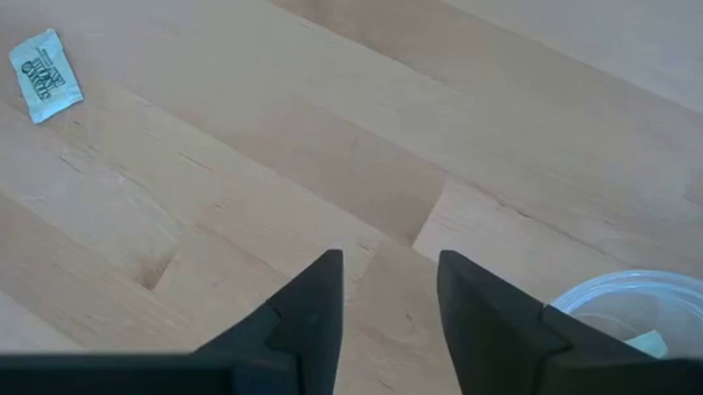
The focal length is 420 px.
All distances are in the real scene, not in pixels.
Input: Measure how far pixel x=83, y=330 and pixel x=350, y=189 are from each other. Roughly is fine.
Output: 0.17 m
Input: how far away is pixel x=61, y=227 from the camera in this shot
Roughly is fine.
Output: 0.25 m
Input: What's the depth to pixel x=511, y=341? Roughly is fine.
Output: 0.07 m
